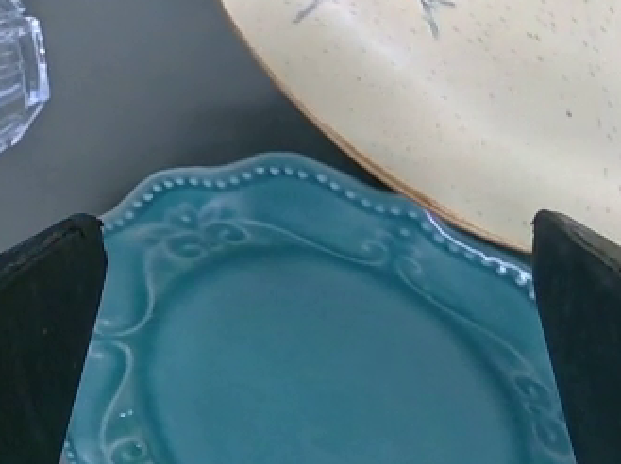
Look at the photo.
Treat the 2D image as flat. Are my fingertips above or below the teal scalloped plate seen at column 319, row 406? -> above
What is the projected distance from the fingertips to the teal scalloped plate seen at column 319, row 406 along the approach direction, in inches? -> 0.3 in
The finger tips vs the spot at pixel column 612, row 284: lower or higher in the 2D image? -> higher
